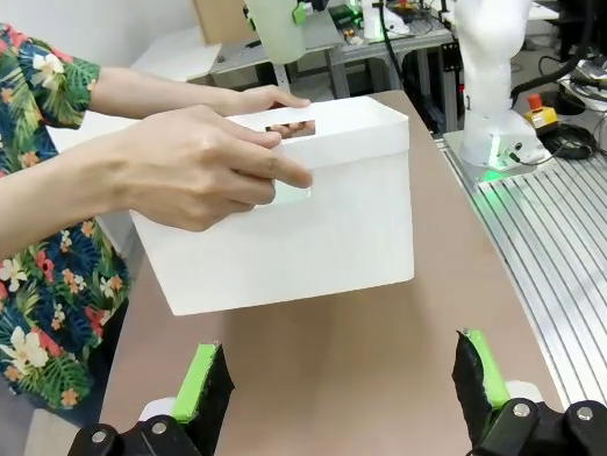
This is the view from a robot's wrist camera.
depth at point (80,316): 65.5 centimeters
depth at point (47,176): 26.0 centimeters
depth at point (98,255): 73.5 centimeters
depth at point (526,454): 8.5 centimeters
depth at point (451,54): 199.9 centimeters
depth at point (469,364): 11.7 centimeters
